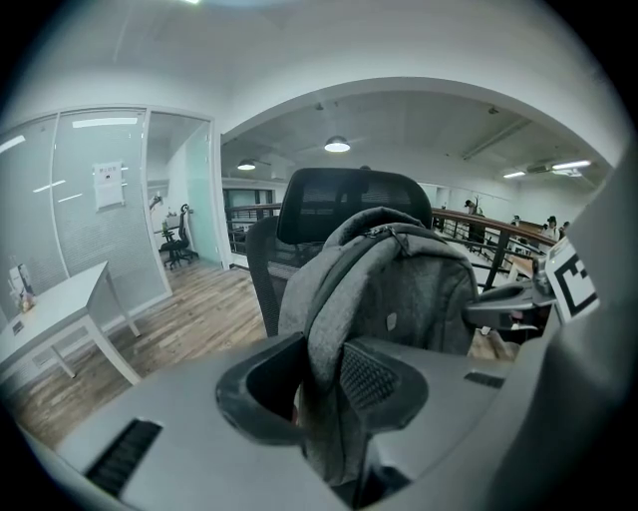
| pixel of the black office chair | <349, 205> |
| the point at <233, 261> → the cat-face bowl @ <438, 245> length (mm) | not in view |
